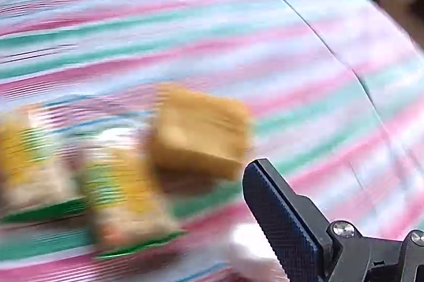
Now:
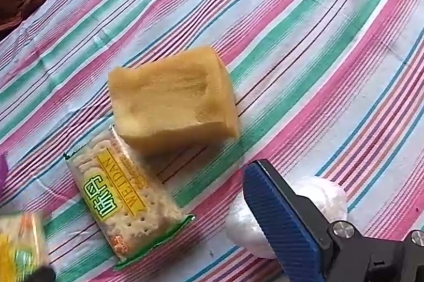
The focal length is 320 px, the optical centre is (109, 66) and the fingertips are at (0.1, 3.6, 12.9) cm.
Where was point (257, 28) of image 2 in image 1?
[265, 108]
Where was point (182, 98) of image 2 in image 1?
[217, 132]
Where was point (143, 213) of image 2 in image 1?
[141, 214]
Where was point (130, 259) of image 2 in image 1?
[117, 252]
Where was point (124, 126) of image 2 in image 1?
[170, 133]
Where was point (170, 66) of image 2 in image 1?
[216, 104]
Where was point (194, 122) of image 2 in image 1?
[223, 155]
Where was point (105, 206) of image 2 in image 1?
[108, 195]
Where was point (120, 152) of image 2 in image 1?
[138, 152]
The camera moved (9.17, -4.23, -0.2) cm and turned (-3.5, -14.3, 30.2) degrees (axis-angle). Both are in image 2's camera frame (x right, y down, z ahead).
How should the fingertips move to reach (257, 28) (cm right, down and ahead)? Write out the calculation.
Same point in image 1: (265, 108)
Lens distortion: too large to triangulate
Depth ≈ 23.7 cm
Right of the camera ≈ 11.9 cm
Down from the camera ≈ -3.1 cm
From the fingertips = (right, down, depth) - fingertips = (11.9, -3.1, 23.7) - (0.1, 3.6, 12.9) = (11.8, -6.7, 10.8) cm
Would closing now pinch that exact spot? no
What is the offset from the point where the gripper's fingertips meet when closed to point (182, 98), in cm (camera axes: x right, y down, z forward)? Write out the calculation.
Same point in image 1: (217, 132)
Lens distortion: small
Corrected for the turn = (217, 132) rotated by (3.5, 14.3, -30.2) degrees = (329, 26)
Parallax in x = 329 - 182 = 147 px
Pixels from centre = 329 - 109 = 220 px
Depth = (focal length × move right - pixels from centre × move ahead) / parallax = (320 × 9.17 - 220 × (-0.2)) / 147 = (2934.4 - (-44)) / 147 = 2978.4 / 147 = 20.3 cm
Right of the camera = (x - centre x) × depth / focal length = (182 - 109) × 20.3 / 320 = 4.6 cm
Down from the camera = (y - centre y) × depth / focal length = (98 - 66) × 20.3 / 320 = 2.0 cm
From the fingertips = (right, down, depth) - fingertips = (4.6, 2.0, 20.3) - (0.1, 3.6, 12.9) = (4.5, -1.6, 7.4) cm
Would closing now pinch that exact spot? no
